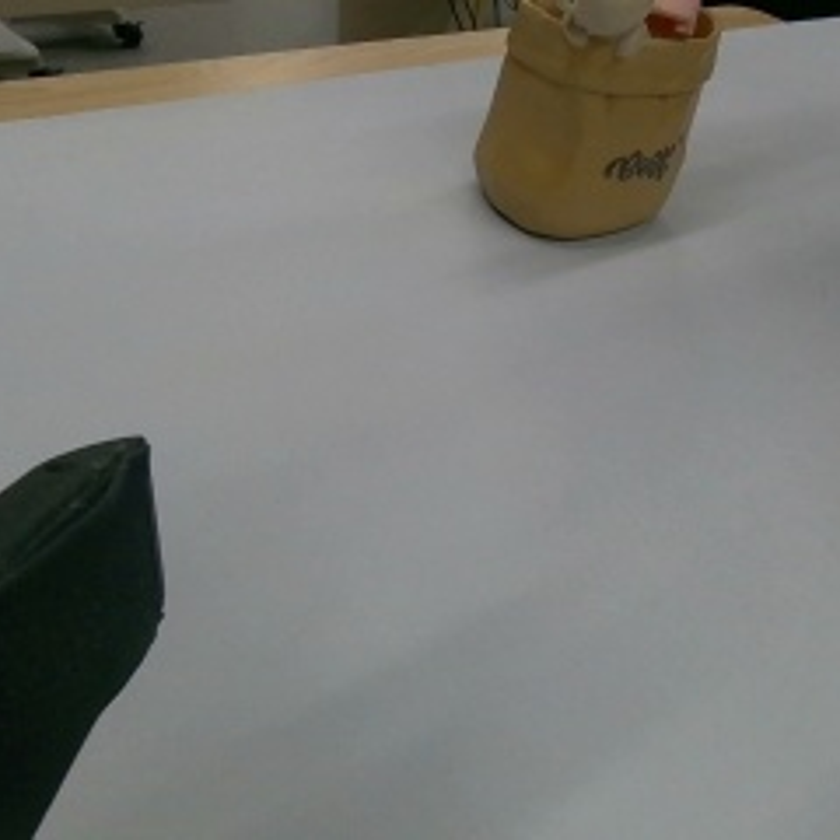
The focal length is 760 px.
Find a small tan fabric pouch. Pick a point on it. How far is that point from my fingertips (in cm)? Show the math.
Where the fingertips would meet: pixel (499, 470), depth: about 11.4 cm
Small tan fabric pouch: pixel (579, 148), depth: about 27.8 cm
Forward = object depth - fingertip depth = 27.8 - 11.4 = 16.4 cm
Right of the fingertips: about 4.3 cm
Down from the fingertips: about -10.7 cm
Distance = sqrt(forward^2 + right^2 + down^2) = sqrt(16.4^2 + 4.3^2 + (-10.7)^2) = 20.0 cm
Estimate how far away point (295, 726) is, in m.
0.157
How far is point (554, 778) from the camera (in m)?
0.155
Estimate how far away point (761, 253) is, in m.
0.317
